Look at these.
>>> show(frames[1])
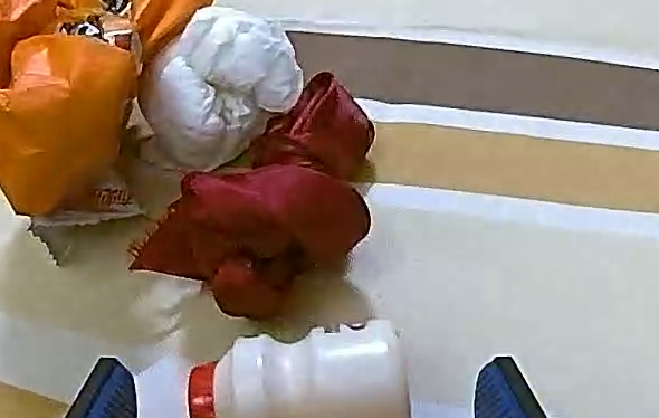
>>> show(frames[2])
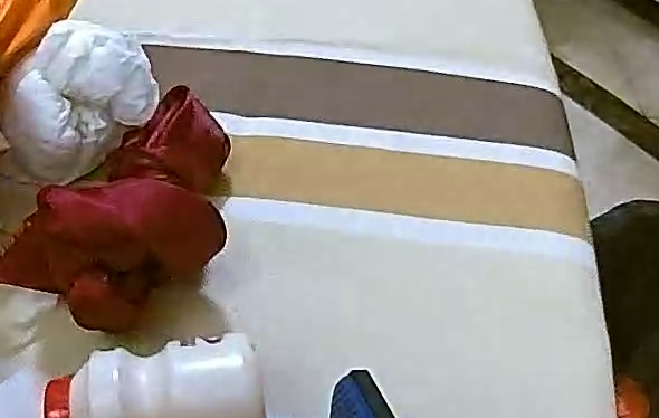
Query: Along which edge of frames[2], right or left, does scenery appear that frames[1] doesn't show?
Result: right
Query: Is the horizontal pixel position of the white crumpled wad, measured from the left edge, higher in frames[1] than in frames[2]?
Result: yes
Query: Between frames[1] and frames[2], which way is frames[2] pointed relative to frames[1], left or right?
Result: right
